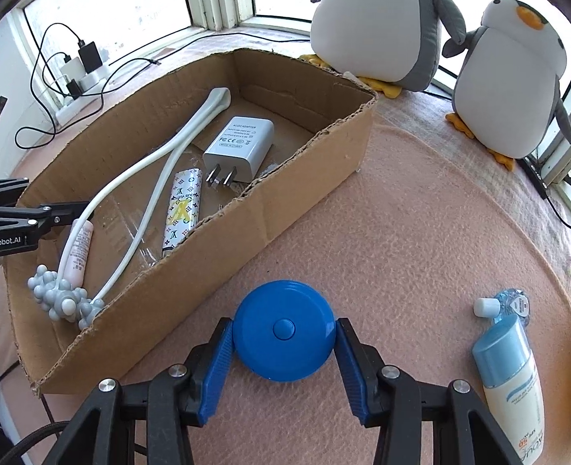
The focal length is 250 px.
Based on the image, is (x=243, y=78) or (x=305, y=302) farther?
(x=243, y=78)

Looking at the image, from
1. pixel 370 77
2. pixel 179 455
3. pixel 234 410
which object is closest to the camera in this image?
pixel 179 455

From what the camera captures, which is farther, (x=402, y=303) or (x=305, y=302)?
(x=402, y=303)

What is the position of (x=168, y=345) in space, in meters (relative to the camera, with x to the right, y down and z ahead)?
(-0.069, 0.065, 0.124)

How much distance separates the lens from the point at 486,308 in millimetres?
116

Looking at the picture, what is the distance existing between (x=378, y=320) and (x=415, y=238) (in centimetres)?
6.4

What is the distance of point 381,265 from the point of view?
14.5 cm

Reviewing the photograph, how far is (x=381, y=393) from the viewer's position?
2.56 inches

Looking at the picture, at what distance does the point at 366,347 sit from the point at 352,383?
0.057 feet

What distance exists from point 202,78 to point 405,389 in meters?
0.268

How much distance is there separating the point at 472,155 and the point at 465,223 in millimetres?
107

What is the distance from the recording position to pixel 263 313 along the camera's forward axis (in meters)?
0.108

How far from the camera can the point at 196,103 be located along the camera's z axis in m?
0.210

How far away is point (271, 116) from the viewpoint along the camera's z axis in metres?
0.213

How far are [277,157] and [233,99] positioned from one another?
0.109m

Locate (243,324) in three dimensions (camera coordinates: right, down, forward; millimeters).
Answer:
(-19, 41, 106)

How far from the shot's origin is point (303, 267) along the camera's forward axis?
14.6 centimetres

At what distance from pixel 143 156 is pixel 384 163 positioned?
0.708 feet

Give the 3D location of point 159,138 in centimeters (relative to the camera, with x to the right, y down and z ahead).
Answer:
(-11.9, -9.3, 20.4)

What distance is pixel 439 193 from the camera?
173mm

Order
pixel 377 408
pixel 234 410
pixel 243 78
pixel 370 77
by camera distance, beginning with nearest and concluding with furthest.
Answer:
pixel 377 408
pixel 234 410
pixel 243 78
pixel 370 77

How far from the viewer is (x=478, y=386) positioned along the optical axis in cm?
10.0

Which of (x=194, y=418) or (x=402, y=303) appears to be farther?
(x=402, y=303)
